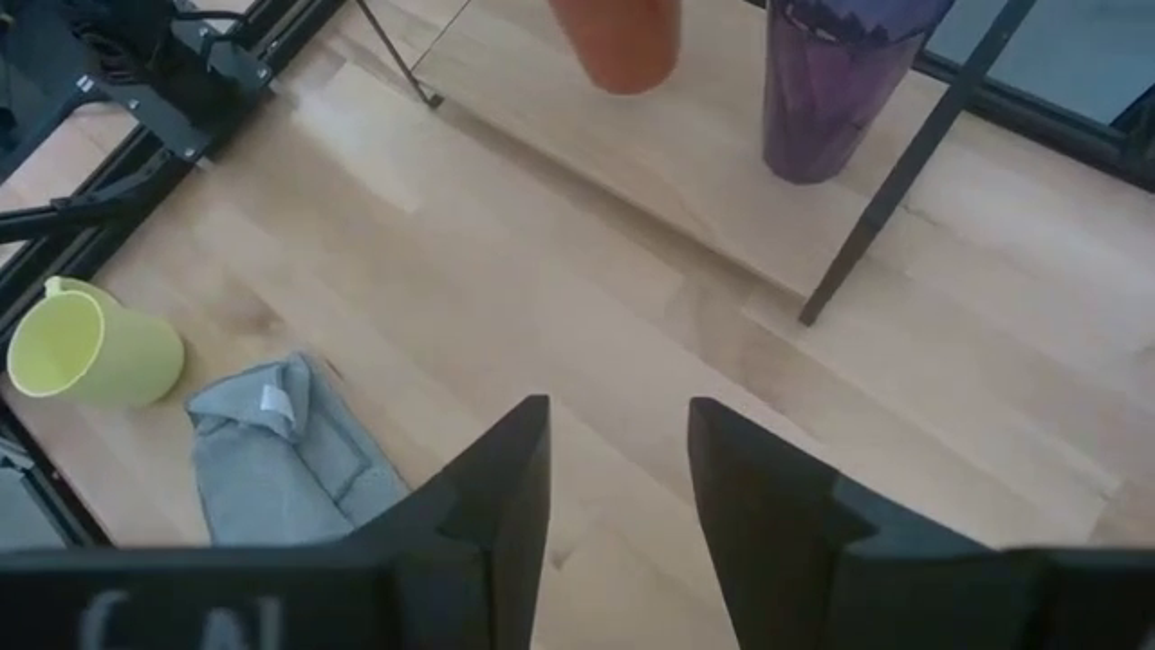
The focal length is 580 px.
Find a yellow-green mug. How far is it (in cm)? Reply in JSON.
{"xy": [94, 351], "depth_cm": 44.4}
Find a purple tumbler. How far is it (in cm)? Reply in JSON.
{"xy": [843, 44], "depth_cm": 27.7}
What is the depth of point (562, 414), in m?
0.457
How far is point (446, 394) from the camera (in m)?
0.480
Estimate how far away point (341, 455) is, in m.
0.472
